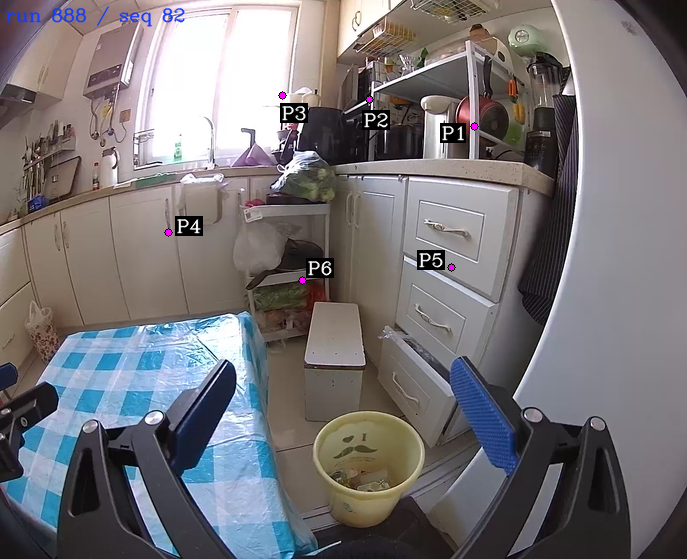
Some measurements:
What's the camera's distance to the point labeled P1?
575 millimeters.
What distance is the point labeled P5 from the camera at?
544 millimeters.
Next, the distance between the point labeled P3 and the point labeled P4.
1206 millimeters.
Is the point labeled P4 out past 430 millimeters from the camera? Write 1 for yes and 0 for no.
1
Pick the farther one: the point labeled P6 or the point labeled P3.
The point labeled P3.
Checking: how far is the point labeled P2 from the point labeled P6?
928 millimeters.
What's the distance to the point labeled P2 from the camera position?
1029 millimeters.
